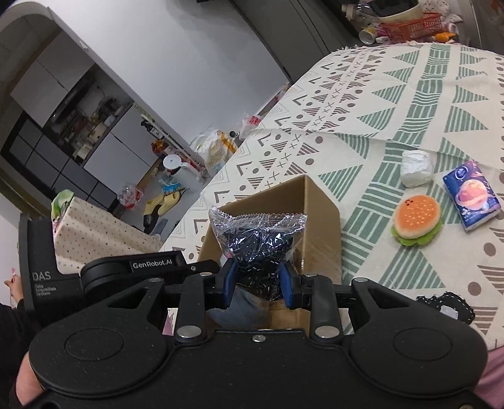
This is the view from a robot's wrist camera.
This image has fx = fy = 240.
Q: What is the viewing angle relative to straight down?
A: 54 degrees.
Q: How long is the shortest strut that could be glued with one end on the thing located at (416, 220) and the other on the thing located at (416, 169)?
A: 1.3 inches.
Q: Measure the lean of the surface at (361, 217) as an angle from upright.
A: 90 degrees.
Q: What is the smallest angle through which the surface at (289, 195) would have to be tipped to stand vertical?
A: 10 degrees.
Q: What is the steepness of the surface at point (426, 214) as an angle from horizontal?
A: 5 degrees.
